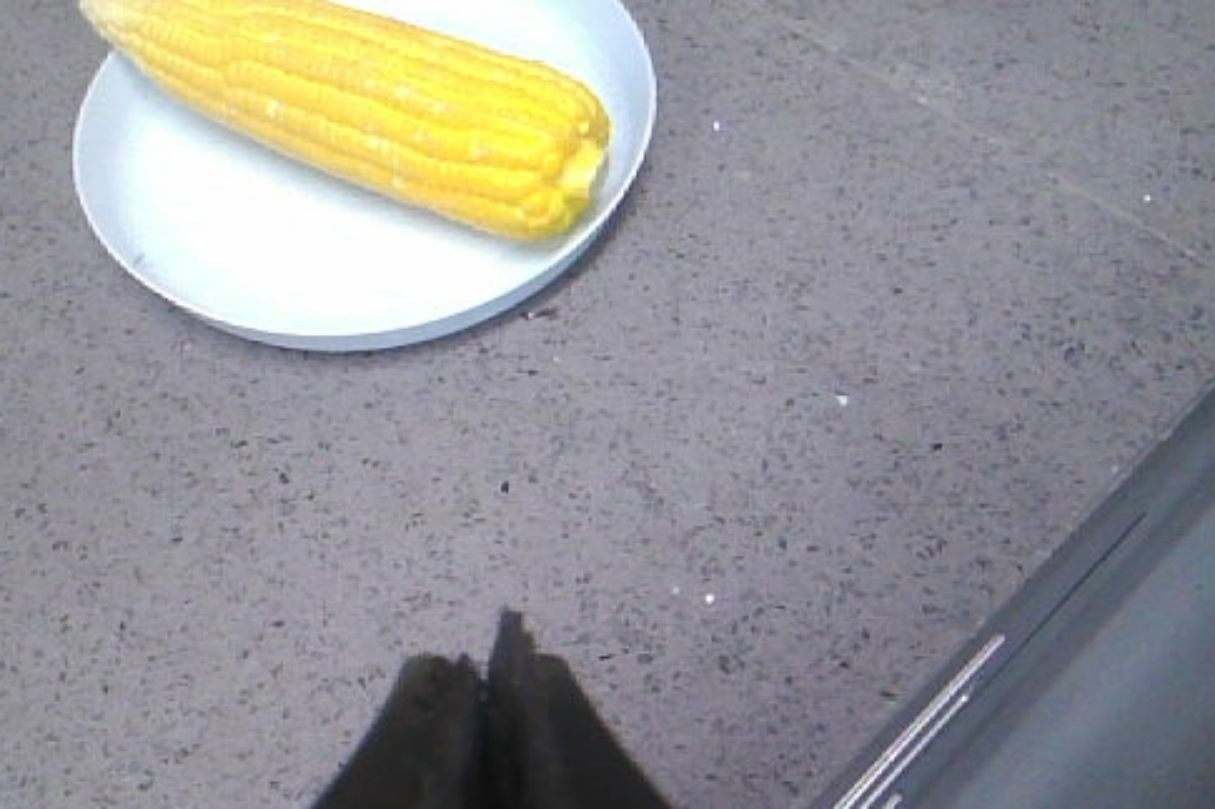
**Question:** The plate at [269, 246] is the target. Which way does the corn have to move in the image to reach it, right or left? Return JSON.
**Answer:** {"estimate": "left"}

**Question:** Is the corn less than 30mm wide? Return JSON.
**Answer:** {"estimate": false}

